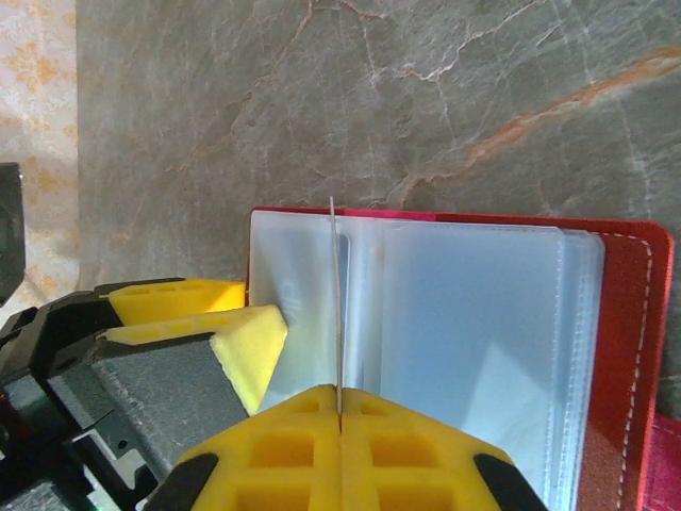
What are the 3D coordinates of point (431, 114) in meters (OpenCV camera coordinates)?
(0.027, -0.043, 0.130)

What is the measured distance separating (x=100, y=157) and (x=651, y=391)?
471 millimetres

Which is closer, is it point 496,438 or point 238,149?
point 496,438

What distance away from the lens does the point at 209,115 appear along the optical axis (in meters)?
0.24

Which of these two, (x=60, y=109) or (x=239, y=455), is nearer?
(x=239, y=455)

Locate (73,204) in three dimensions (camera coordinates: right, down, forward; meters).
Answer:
(-0.376, -0.065, 0.572)

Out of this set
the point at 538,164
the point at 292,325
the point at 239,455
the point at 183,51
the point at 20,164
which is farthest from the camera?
the point at 20,164

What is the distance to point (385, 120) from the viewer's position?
0.473 ft

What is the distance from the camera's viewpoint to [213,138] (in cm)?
23.8

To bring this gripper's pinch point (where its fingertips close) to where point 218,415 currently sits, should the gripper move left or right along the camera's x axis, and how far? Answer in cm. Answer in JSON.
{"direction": "left", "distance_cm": 4.3}

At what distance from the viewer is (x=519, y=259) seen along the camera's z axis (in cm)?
10.4

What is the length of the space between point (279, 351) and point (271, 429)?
9.4cm

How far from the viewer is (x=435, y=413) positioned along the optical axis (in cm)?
12.4

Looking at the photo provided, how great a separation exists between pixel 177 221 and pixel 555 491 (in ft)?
0.84

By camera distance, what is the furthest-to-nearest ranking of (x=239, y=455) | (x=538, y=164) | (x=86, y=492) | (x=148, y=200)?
(x=148, y=200) → (x=86, y=492) → (x=538, y=164) → (x=239, y=455)

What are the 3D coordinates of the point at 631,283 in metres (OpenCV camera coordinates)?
(0.063, 0.007, 0.091)

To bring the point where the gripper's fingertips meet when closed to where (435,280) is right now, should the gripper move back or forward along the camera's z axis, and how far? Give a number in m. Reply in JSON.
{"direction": "forward", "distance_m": 0.029}

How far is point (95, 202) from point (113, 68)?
0.14 meters

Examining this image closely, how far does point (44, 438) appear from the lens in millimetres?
126

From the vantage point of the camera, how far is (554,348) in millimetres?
98

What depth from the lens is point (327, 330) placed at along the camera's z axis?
15.8cm

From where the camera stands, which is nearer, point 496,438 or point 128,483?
point 496,438

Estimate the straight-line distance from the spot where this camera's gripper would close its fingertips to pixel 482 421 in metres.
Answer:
0.04

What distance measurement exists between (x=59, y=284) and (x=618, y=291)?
26.19 inches

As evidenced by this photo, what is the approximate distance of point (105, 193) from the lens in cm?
40.6

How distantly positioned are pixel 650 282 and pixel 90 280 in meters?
0.52

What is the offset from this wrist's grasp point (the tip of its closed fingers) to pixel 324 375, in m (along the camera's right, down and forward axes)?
(-0.008, 0.012, 0.064)
